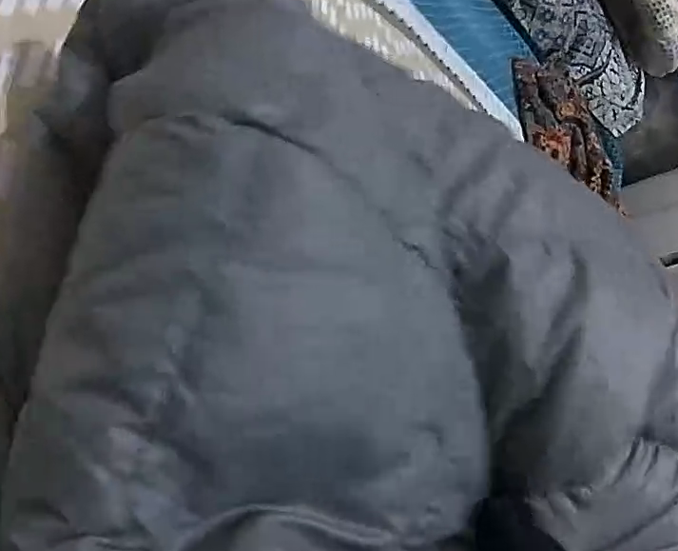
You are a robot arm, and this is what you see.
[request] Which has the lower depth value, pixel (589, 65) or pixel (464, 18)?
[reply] pixel (464, 18)
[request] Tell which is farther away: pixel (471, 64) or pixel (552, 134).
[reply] pixel (552, 134)
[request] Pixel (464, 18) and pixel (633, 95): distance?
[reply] 49.7 cm
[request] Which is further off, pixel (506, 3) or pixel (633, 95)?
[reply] pixel (633, 95)
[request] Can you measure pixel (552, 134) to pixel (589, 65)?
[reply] 34.5 cm
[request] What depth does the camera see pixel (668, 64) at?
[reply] 78.2 cm
